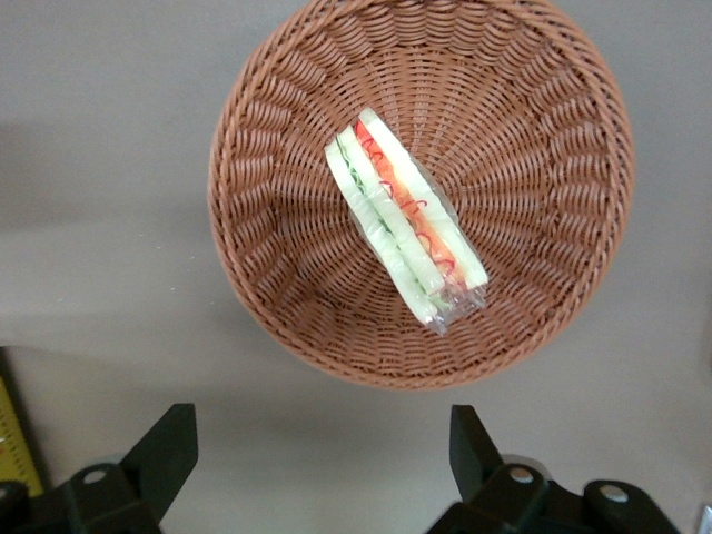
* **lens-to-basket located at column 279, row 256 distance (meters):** 0.351
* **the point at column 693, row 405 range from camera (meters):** 0.417
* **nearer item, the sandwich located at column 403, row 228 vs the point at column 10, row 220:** sandwich located at column 403, row 228
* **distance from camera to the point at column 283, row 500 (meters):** 0.461
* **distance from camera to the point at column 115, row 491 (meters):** 0.099
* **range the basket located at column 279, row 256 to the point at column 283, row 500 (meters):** 0.280
